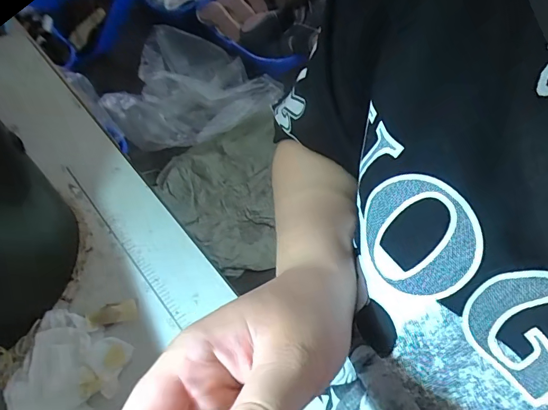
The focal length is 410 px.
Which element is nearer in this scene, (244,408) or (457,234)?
(244,408)

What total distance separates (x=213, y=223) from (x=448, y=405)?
3.694ft

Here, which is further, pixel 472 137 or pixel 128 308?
pixel 128 308

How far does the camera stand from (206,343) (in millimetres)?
166

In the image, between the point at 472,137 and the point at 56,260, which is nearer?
the point at 472,137

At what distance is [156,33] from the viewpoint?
1.426 metres

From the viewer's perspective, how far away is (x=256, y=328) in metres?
0.174

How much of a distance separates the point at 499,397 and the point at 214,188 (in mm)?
1210

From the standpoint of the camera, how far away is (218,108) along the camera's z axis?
1.451 m

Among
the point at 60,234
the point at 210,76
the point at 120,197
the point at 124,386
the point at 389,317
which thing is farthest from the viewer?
the point at 210,76

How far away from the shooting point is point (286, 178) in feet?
1.071

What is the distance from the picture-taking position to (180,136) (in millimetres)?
1385

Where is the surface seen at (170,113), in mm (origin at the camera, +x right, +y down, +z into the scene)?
(-354, -311, 1403)

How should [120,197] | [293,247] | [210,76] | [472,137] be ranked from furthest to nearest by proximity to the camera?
[210,76] > [120,197] > [293,247] > [472,137]

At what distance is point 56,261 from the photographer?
0.432 metres

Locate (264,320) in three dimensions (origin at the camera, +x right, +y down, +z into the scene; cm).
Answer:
(-0.4, 4.9, 17.5)

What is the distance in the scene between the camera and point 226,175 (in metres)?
1.382

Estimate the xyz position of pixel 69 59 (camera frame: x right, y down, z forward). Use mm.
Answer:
(-752, -535, 1511)

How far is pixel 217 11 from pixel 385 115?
1.508m

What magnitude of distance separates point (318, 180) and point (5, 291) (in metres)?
0.321

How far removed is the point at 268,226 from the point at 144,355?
36.71 inches

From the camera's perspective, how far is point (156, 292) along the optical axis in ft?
1.388

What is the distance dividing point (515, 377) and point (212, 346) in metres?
0.133
